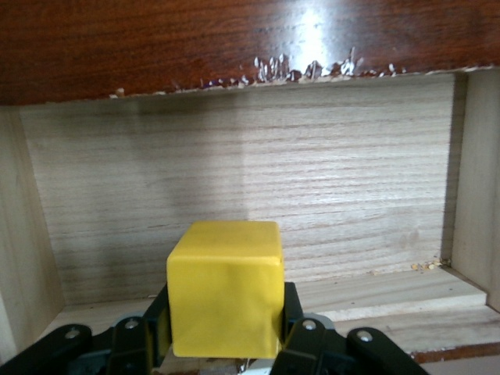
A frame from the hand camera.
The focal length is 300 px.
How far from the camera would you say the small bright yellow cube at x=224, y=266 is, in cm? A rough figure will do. 12 centimetres
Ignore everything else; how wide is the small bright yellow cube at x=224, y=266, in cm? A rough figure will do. 5 centimetres
